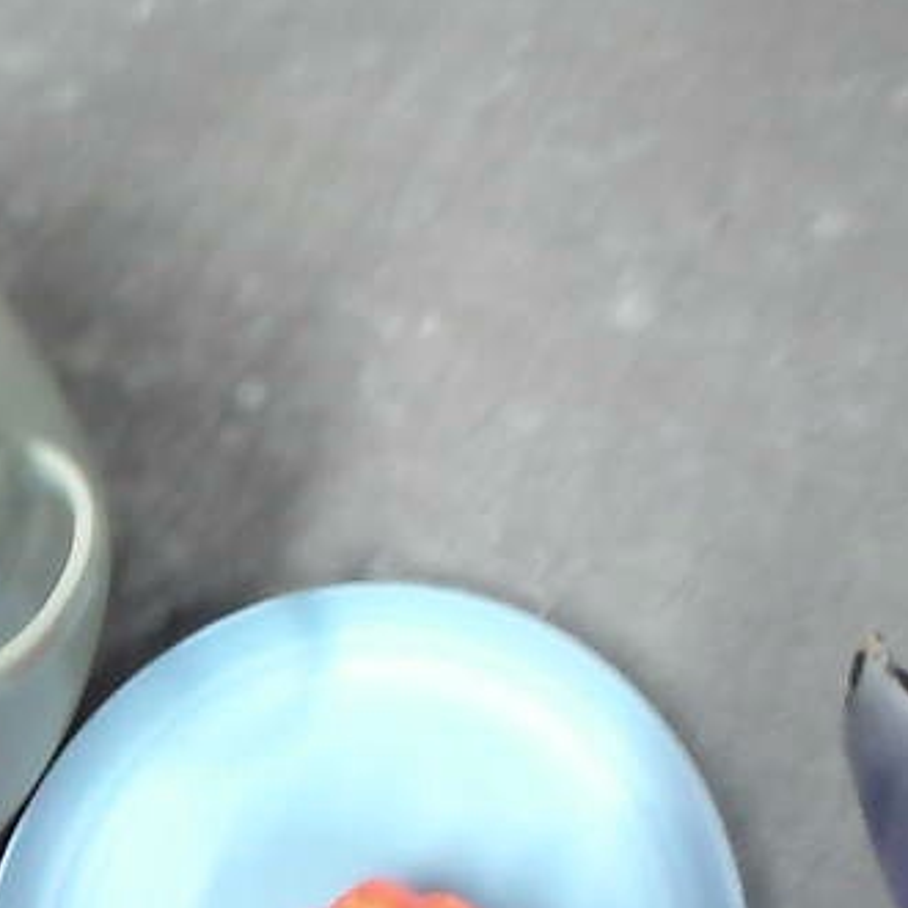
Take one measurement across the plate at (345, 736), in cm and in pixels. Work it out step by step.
Actual size: about 19.5 cm
Edges: (9, 846), (727, 846)
Size in the image = 727 - 9 = 718 px
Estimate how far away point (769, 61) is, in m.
0.543
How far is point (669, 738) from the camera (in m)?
0.346
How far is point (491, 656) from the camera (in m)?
0.374
